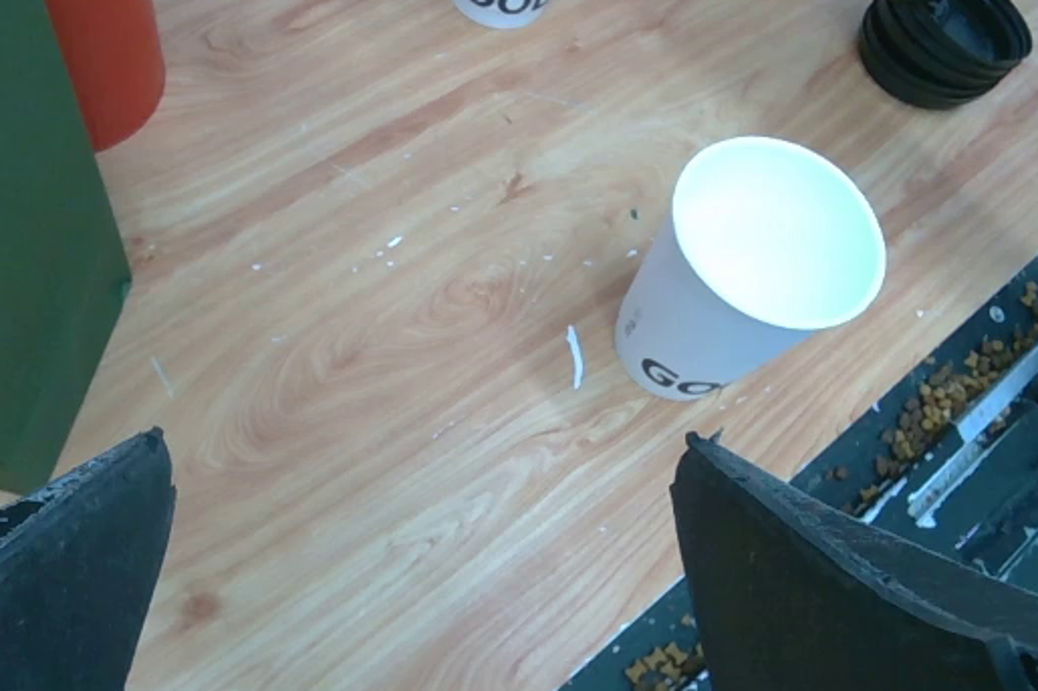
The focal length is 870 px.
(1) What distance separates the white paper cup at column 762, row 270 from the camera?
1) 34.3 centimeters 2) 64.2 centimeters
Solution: 1
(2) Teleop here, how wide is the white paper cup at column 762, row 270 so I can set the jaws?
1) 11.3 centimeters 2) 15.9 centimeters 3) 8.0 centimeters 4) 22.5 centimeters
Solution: 1
